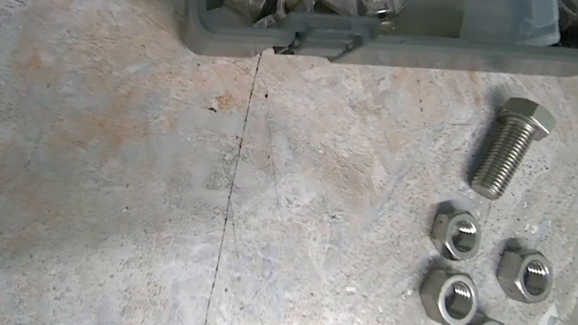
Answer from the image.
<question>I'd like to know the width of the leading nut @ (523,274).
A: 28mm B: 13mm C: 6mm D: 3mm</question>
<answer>A</answer>
